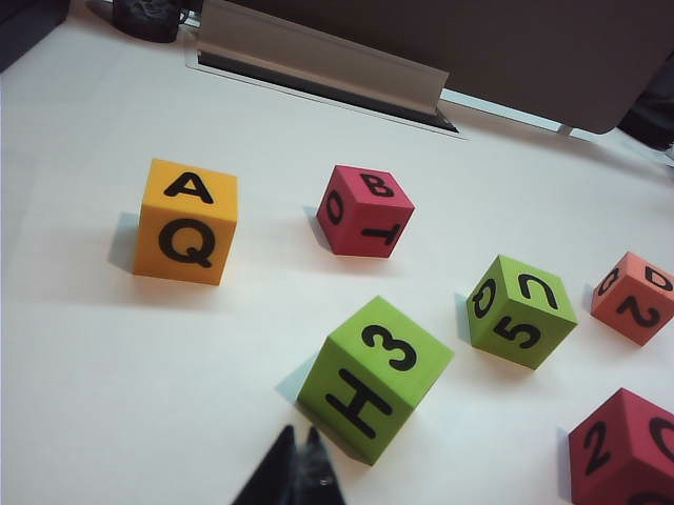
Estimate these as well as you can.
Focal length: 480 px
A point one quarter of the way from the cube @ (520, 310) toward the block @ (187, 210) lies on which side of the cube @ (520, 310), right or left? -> Left.
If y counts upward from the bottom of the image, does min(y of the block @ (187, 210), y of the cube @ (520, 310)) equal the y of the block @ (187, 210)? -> No.
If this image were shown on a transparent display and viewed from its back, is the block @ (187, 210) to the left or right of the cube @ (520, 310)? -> Right.
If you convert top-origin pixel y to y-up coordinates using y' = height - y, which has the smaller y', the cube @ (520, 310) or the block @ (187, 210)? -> The cube.
